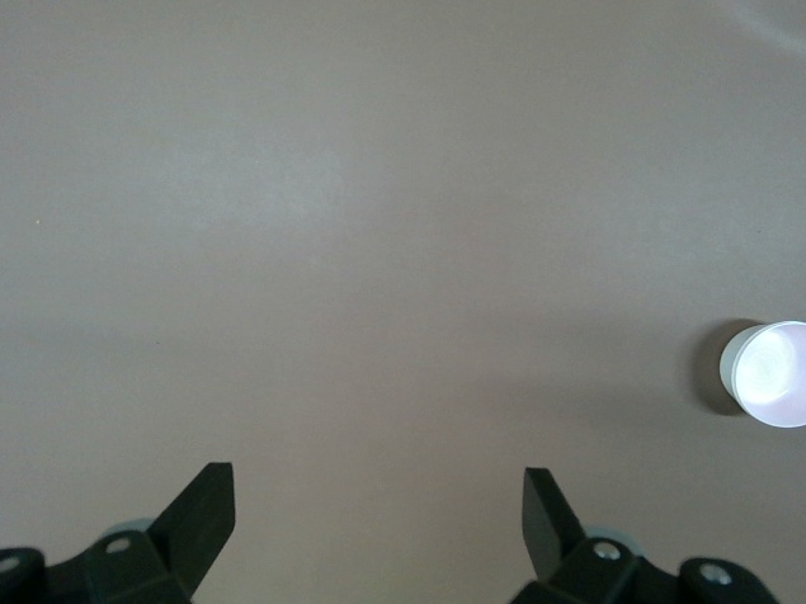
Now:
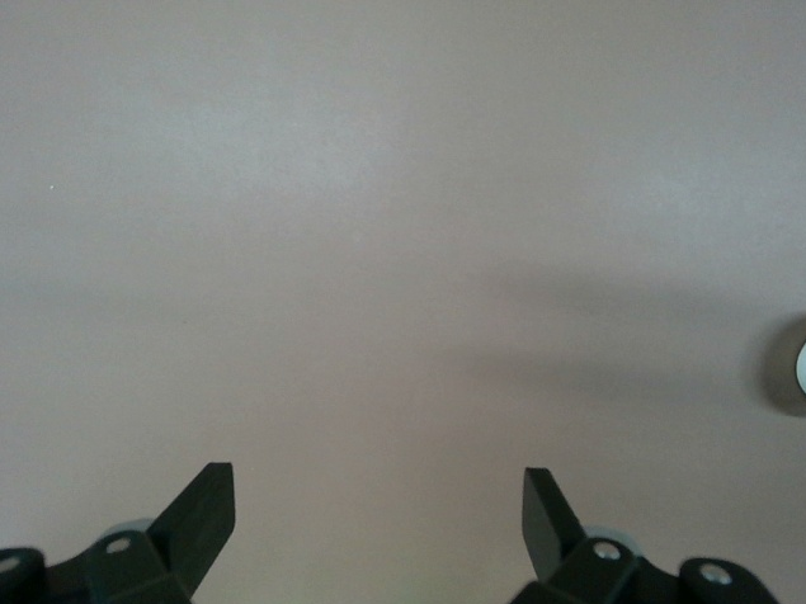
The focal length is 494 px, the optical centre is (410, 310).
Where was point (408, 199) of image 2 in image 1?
[359, 226]
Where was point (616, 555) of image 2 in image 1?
on the gripper
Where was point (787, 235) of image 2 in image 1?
[701, 249]
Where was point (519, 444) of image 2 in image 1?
[471, 450]
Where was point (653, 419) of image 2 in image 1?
[594, 422]
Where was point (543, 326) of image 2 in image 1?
[488, 338]
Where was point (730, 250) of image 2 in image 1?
[652, 263]
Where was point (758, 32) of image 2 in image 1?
[657, 75]
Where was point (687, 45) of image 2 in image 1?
[598, 86]
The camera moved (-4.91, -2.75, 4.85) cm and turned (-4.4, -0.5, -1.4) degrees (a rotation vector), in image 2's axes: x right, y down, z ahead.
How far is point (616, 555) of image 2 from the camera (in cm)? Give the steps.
Match in image 1: it moves with the camera, so can't triangulate
Depth ≈ 10.2 cm
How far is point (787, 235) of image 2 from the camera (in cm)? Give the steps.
Match in image 1: (701, 249)
Lens distortion: small
Corrected for the turn = (701, 249) rotated by (4.4, 0.5, 1.4) degrees = (712, 217)
Disparity in x = 712 − 787 = -75 px
Pixels from centre = 712 − 410 = 302 px
Depth = (focal length × move right − pixels from centre × move ahead) ÷ disparity = (494 × (-4.91) − 302 × 4.85) ÷ (-75) = (-2425.54 − 1464.7) ÷ (-75) = -3890.24 ÷ (-75) = 51.9 cm
